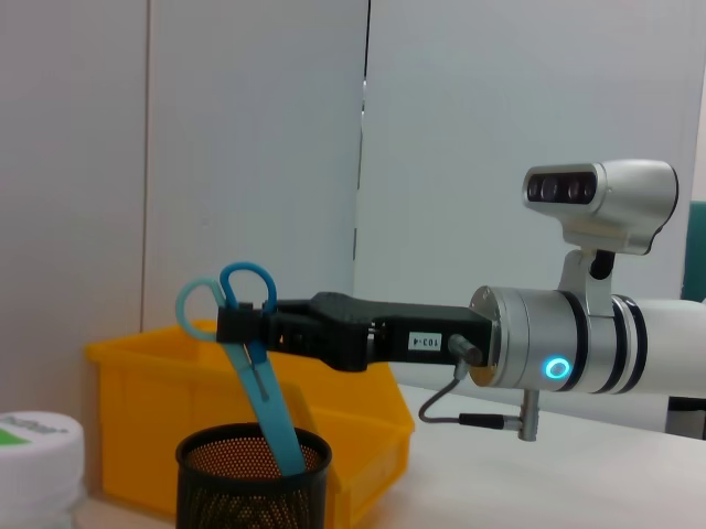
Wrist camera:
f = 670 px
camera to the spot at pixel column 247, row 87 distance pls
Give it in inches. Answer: 25.9 inches
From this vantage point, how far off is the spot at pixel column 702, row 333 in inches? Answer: 15.6 inches
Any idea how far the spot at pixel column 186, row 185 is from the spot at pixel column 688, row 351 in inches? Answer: 16.1 inches
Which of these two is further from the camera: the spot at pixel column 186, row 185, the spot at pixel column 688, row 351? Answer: the spot at pixel column 186, row 185
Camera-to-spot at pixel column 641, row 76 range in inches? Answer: 30.1 inches
